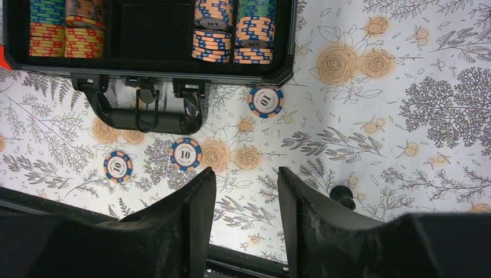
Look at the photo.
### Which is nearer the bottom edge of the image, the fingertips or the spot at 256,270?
the spot at 256,270

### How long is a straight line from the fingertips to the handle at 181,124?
157 millimetres

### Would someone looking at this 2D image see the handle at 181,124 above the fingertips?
yes

